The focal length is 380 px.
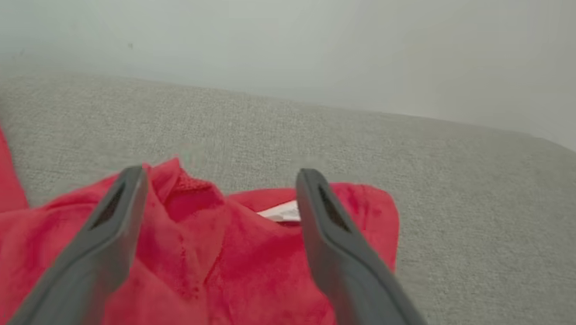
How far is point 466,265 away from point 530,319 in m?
0.037

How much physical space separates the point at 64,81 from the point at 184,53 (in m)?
0.288

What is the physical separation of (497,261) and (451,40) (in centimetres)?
39.6

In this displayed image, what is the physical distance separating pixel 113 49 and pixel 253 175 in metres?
0.424

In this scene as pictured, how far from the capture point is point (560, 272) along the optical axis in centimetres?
25.5

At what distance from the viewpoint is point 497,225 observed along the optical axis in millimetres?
270

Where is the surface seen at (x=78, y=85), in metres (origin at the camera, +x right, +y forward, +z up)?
(-0.171, 0.288, 0.062)

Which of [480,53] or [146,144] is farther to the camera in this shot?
[480,53]

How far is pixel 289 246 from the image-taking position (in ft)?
0.582

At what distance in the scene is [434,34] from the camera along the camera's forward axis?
54.8cm

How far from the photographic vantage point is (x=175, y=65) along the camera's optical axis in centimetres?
57.0

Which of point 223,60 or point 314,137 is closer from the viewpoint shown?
point 314,137

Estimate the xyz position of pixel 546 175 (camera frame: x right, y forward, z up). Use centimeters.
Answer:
(20.3, 33.9, -0.9)

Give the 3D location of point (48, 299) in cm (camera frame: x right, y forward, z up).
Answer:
(-4.1, 6.2, -2.4)

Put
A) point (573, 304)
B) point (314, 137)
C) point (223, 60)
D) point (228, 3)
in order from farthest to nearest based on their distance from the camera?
point (223, 60), point (228, 3), point (314, 137), point (573, 304)

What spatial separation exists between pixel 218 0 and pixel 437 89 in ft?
1.165

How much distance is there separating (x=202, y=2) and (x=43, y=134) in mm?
338

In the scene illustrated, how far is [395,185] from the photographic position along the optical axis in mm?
274

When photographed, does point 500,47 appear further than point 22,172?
Yes

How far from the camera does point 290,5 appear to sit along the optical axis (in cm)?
50.7

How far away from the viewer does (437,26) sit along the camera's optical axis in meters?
0.537

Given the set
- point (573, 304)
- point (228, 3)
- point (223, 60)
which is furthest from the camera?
point (223, 60)

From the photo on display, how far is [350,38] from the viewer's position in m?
0.549
